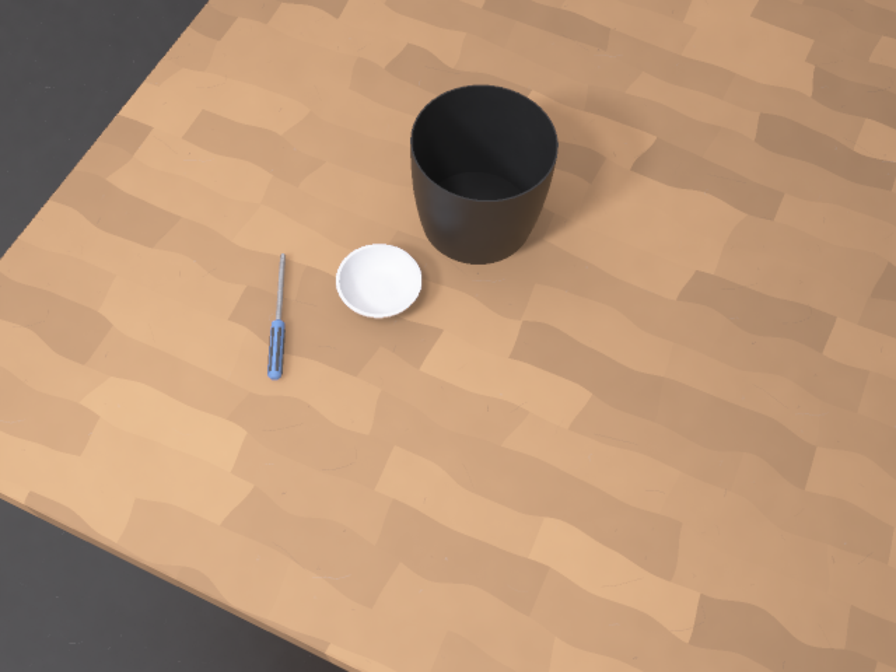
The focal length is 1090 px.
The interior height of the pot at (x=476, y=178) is 12cm.
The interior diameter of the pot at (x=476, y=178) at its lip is 14cm.
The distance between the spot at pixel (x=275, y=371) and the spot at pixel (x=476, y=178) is 31cm.
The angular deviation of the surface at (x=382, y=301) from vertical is 88°.
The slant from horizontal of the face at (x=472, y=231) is 86°.
